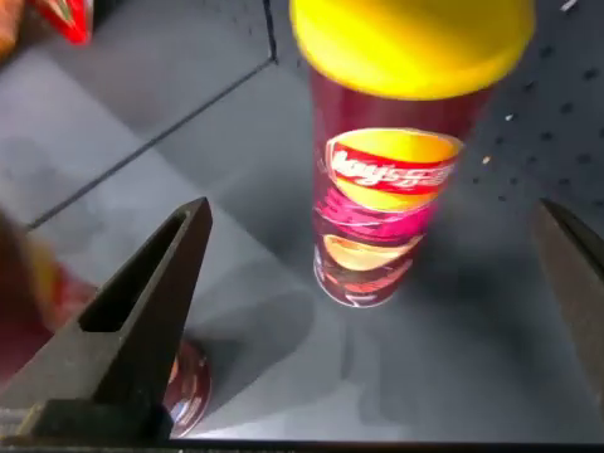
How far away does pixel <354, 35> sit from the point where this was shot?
0.112 m
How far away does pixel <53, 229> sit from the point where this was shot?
0.341 m
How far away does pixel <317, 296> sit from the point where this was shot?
0.298 m
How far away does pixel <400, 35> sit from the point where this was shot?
0.111 m
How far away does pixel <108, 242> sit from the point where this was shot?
0.332 m
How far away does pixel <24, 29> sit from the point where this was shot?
0.464 m
